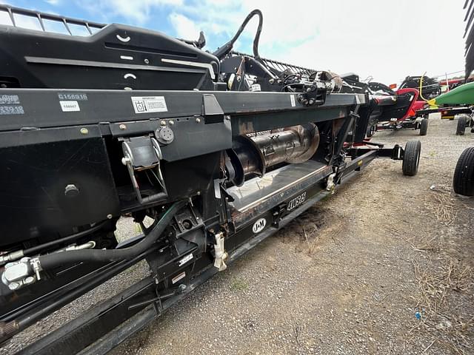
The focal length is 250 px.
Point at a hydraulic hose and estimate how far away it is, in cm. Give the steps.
Location: (112, 254)
Edge pixels: (42, 268), (186, 202)
Apparent span = √((186 - 42)² + (268 - 202)²) = 158 px
Physical span ≈ 79.2 cm
Depth = focal length · physical span / apparent span = 250 · 79.2 / 158 = 125.3 cm
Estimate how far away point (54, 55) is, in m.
1.303
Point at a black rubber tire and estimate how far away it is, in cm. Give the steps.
Location: (411, 157)
Edge pixels: (408, 175), (415, 140)
Apparent span = √((415 - 408)² + (175 - 140)²) = 36 px
Physical span ≈ 62.6 cm
Depth = focal length · physical span / apparent span = 250 · 62.6 / 36 = 434.7 cm
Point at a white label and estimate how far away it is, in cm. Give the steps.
Location: (149, 104)
Edge pixels: (132, 103), (165, 105)
Apparent span = √((165 - 132)² + (105 - 103)²) = 33 px
Physical span ≈ 17.9 cm
Depth = focal length · physical span / apparent span = 250 · 17.9 / 33 = 135.6 cm
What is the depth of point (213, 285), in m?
2.283
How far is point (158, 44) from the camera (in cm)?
155.5
